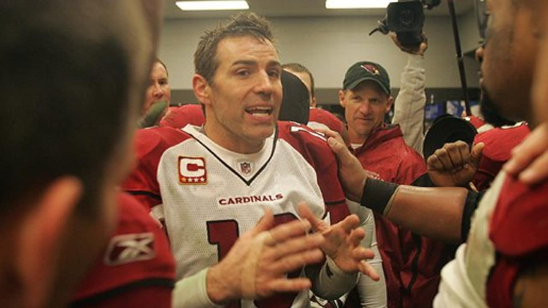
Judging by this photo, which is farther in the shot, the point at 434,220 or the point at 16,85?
the point at 434,220

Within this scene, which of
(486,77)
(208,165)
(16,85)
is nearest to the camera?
(16,85)

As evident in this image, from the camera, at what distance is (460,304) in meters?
0.76

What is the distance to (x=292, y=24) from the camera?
7.91m

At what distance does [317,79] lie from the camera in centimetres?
790

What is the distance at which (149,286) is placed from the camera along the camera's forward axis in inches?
30.7

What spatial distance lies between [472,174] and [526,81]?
1139mm

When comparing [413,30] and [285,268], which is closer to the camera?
[285,268]

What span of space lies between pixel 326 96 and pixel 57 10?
754 centimetres

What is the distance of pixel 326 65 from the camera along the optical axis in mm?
7926

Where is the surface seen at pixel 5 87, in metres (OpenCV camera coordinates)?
(-0.24, -0.06, 0.46)

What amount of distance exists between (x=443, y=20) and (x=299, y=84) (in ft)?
20.4

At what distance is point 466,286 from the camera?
76cm

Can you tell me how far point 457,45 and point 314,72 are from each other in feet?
18.8

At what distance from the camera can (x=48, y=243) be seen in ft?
1.51

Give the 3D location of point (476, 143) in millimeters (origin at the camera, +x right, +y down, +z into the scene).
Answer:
(732, -36, 1889)

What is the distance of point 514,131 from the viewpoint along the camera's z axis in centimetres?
186

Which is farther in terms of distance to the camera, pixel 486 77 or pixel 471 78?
pixel 471 78

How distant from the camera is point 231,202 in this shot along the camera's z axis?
160cm

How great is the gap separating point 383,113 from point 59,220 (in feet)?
9.11

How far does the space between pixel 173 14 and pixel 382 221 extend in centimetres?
612

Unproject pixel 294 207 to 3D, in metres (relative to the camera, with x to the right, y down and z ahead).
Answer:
(0.07, 0.17, 1.69)

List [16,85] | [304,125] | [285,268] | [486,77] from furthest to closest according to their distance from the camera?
[304,125] → [285,268] → [486,77] → [16,85]
